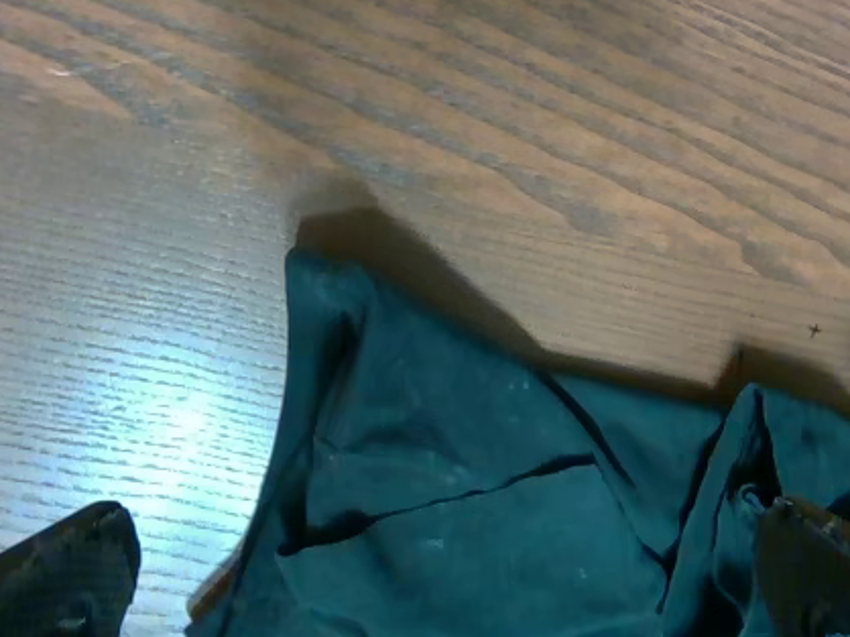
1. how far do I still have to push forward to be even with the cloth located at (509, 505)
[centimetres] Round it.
12 cm.
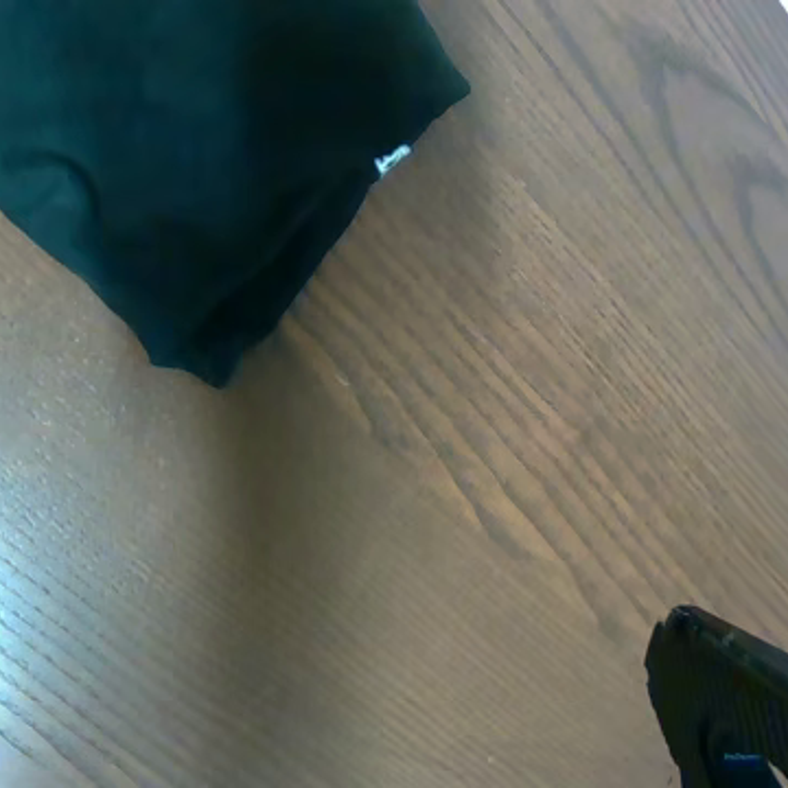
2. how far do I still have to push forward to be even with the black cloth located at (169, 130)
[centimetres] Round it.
20 cm.
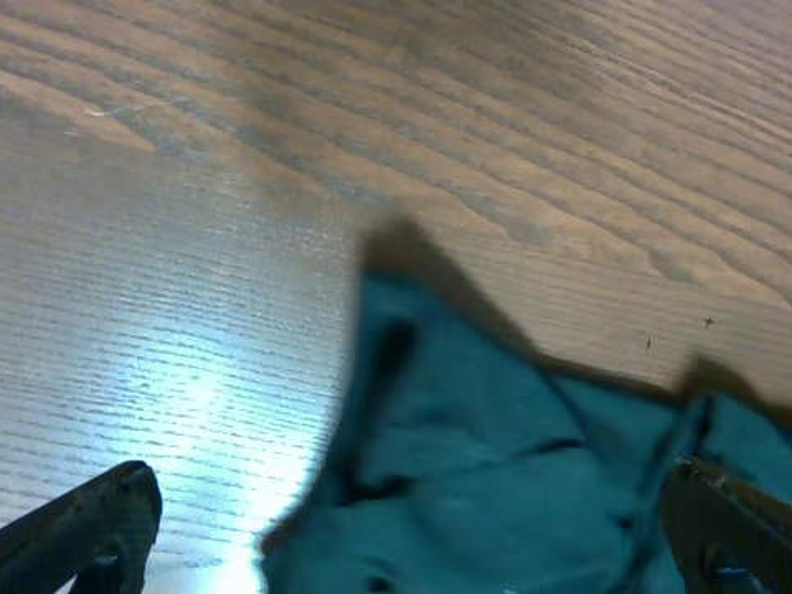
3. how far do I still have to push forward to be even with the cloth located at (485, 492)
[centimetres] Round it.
13 cm.
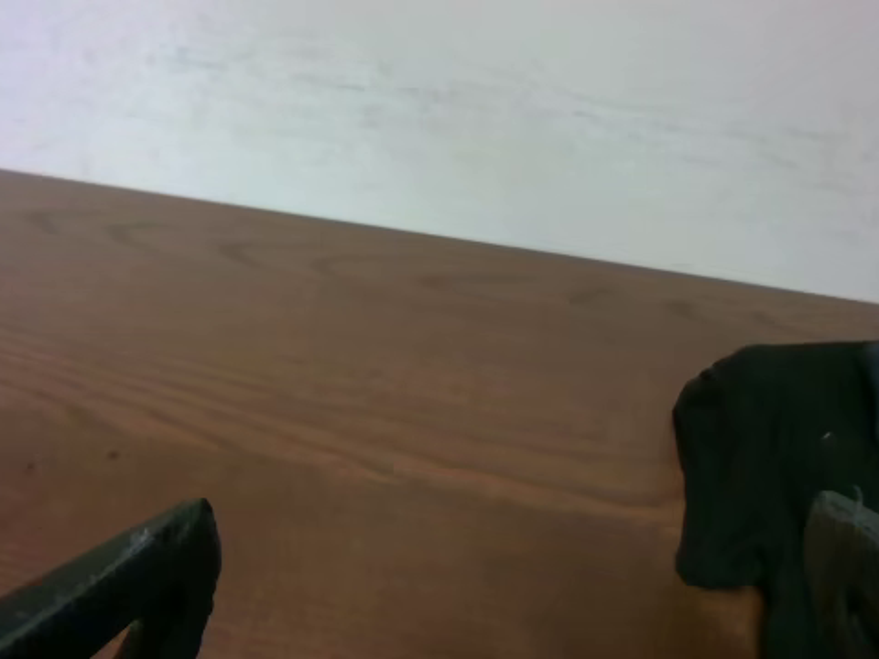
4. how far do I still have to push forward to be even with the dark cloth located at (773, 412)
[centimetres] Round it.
22 cm.
